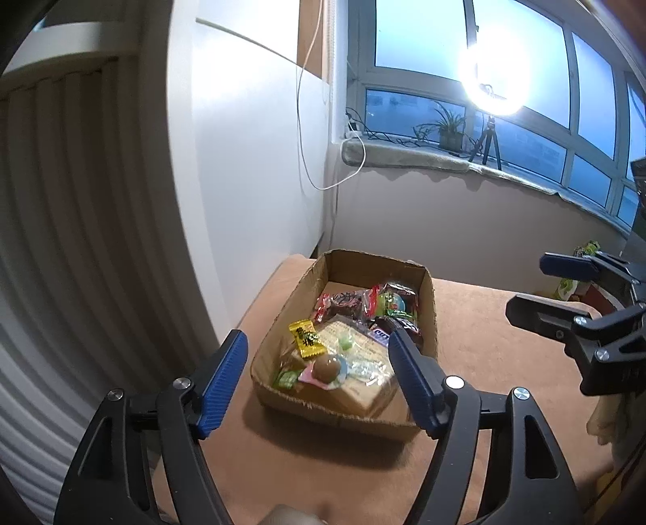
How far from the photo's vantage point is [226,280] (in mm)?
311

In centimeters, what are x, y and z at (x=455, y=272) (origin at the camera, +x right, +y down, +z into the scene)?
(52.6, 1.5, 85.5)

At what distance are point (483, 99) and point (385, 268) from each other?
76.0cm

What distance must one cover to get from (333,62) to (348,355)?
2.656ft

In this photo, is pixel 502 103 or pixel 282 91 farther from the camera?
pixel 502 103

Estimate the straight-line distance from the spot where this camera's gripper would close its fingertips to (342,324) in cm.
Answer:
17.4

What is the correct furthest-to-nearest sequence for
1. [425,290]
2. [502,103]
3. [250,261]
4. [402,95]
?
[402,95]
[502,103]
[250,261]
[425,290]

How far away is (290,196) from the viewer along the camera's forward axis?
0.496 meters

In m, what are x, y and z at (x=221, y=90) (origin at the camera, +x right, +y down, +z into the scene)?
(-0.107, -0.197, 0.208)

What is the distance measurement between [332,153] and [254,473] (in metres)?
0.811

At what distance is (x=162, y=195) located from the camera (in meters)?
0.188

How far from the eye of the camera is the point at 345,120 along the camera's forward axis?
908 millimetres

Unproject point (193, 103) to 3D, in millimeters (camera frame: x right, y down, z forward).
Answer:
(-119, -157, 176)

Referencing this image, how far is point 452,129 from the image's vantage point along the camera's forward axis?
1046mm

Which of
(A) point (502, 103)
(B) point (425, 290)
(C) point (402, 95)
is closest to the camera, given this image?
(B) point (425, 290)

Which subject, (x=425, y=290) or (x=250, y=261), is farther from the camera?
(x=250, y=261)

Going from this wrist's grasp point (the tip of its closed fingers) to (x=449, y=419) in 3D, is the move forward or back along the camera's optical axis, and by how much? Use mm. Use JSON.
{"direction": "back", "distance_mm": 73}

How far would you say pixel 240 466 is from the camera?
173 mm

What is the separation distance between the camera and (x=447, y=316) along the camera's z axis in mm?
356

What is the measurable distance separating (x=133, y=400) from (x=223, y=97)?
11.32 inches

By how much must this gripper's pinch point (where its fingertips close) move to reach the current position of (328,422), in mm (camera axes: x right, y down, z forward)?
(9, 102, 61)

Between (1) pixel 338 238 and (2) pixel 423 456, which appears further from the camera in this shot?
(1) pixel 338 238

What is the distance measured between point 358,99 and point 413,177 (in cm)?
86.0

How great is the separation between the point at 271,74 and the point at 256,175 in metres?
0.174

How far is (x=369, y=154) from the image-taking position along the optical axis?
0.726 m

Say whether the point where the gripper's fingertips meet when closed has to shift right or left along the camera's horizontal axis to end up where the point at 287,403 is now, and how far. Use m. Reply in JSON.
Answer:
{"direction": "left", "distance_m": 0.026}

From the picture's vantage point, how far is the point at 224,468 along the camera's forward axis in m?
0.168
